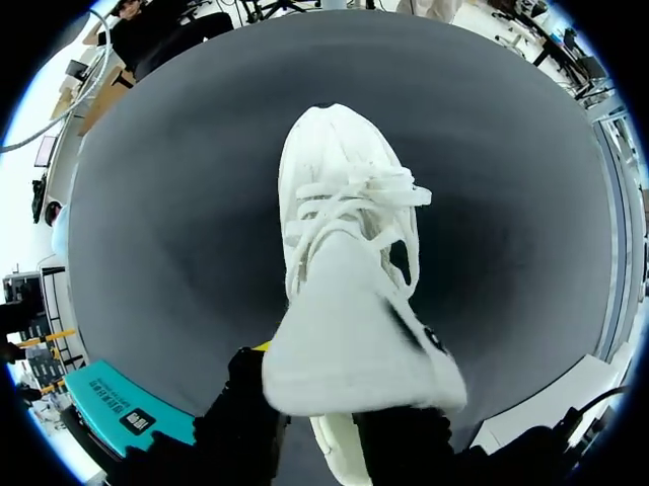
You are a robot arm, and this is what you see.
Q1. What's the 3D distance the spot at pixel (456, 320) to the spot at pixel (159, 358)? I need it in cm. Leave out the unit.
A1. 38.9

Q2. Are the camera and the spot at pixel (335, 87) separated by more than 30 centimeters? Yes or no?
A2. no

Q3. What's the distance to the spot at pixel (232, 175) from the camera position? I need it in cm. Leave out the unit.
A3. 20.1

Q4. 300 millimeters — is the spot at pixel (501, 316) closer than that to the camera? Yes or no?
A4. yes

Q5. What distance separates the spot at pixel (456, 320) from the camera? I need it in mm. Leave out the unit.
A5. 175

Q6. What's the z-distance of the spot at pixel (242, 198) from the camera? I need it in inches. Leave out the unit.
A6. 7.8

